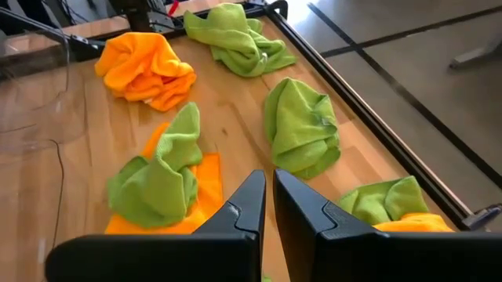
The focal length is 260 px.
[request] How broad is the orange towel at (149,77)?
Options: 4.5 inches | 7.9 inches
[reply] 7.9 inches
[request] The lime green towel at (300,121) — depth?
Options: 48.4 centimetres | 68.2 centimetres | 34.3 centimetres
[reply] 48.4 centimetres
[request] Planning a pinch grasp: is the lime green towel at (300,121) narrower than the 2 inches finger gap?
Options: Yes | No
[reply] No
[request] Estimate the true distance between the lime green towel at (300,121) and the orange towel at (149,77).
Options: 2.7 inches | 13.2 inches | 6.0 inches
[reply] 13.2 inches
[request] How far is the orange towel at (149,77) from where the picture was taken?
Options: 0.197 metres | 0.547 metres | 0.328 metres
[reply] 0.547 metres
